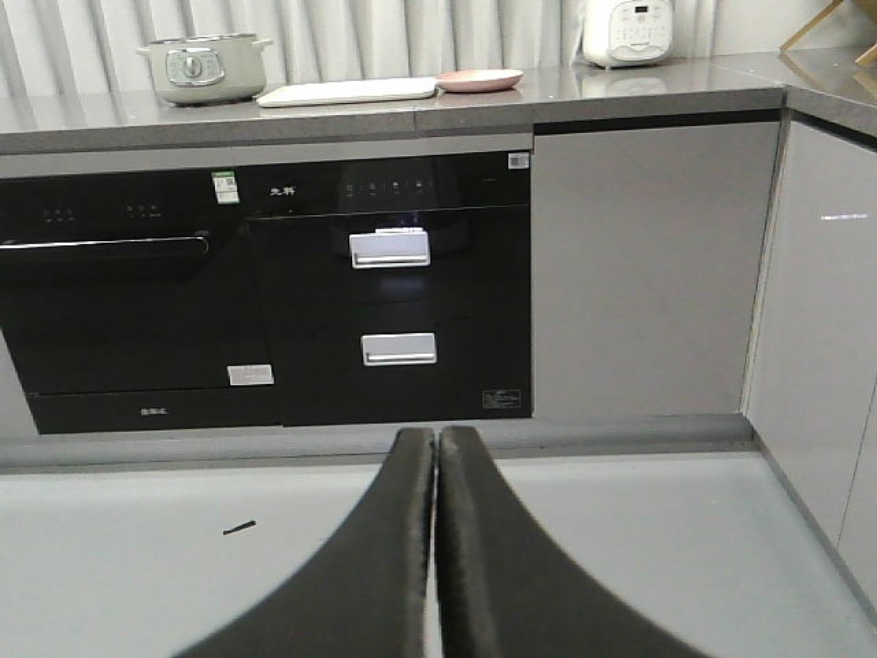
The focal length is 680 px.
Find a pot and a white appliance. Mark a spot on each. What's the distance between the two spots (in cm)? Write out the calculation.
Pot: at (217, 67), depth ≈ 145.6 cm
White appliance: at (628, 33), depth ≈ 159.4 cm
Difference in the image plane ≈ 92.5 cm
Depth difference = 159.4 - 145.6 = 13.8 cm
Straight-line distance = sqrt(difference in the image plane^2 + depth difference^2) = sqrt(92.5^2 + 13.8^2) = 93.5 cm
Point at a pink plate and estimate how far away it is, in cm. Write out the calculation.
Location: (452, 82)
Edge pixels: (436, 82), (518, 79)
Size in the image = sqrt((518 - 436)^2 + (82 - 79)^2) = 82 px
True size ≈ 17.5 cm
Distance from the camera = focal length * true size / size in the image = 680 * 17.5 / 82 = 145.1 cm
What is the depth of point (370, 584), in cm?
7.0
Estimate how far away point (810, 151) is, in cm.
116.7
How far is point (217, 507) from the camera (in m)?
1.535
